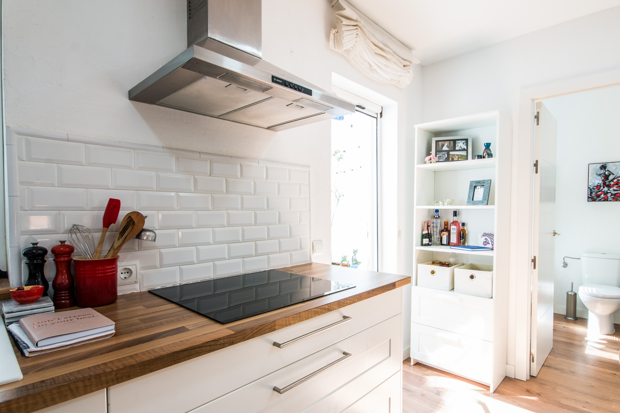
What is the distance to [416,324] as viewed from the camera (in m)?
2.62

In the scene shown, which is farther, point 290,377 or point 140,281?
point 140,281

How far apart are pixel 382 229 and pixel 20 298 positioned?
7.55 feet

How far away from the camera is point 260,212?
168 cm

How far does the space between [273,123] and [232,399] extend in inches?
45.4

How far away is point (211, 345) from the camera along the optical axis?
0.79 meters

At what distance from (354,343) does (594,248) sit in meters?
3.76

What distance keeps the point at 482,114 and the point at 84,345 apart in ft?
8.50

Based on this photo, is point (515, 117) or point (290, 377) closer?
point (290, 377)

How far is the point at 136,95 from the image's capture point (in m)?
1.22

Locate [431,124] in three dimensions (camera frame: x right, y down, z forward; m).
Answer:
(0.99, -0.67, 2.65)

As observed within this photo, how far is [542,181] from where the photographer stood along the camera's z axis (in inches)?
99.0

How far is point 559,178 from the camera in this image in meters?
3.77

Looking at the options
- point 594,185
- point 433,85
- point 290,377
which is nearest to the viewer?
point 290,377

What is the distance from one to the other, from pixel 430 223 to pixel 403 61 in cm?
134

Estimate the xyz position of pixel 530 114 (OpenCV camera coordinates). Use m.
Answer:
(1.65, -0.68, 2.40)

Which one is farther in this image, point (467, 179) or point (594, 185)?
point (594, 185)

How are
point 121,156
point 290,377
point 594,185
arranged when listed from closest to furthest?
point 290,377 → point 121,156 → point 594,185

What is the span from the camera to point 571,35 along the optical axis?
2255mm

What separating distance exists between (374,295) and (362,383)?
35cm

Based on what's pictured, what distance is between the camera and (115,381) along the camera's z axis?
2.12 ft

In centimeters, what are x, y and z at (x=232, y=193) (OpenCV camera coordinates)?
(-36, -6, 157)

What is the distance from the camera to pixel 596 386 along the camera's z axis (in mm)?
2218
